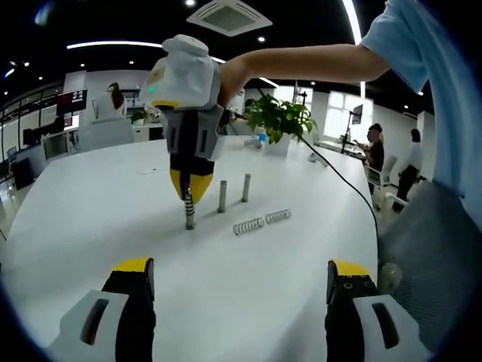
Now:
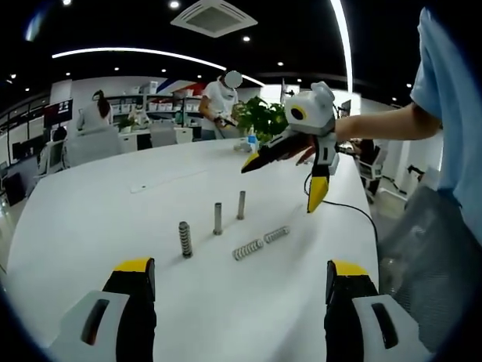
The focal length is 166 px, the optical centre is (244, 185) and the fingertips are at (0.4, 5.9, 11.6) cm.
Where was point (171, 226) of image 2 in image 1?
[177, 203]
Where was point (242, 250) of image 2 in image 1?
[242, 226]
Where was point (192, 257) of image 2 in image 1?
[195, 229]
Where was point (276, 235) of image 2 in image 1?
[277, 217]
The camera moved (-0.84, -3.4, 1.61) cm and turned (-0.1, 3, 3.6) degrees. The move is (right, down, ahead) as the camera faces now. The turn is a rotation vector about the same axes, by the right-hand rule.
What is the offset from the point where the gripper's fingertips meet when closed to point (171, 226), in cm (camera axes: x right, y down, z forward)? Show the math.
Match in image 1: (177, 203)
Lens distortion: too large to triangulate
Depth ≈ 28.2 cm
Right of the camera ≈ -13.6 cm
Down from the camera ≈ 7.7 cm
From the fingertips = (right, down, depth) - fingertips = (-13.6, 7.7, 28.2) - (0.4, 5.9, 11.6) = (-14.0, 1.8, 16.6) cm
If I closed now, would that point be between the fingertips? no
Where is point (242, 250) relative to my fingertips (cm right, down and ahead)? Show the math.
Match in image 1: (242, 226)
Lens distortion: too large to triangulate
Depth ≈ 23.6 cm
Right of the camera ≈ -0.3 cm
Down from the camera ≈ 9.8 cm
From the fingertips = (right, down, depth) - fingertips = (-0.3, 9.8, 23.6) - (0.4, 5.9, 11.6) = (-0.7, 3.9, 12.0) cm
If I closed now, would that point be between the fingertips? no
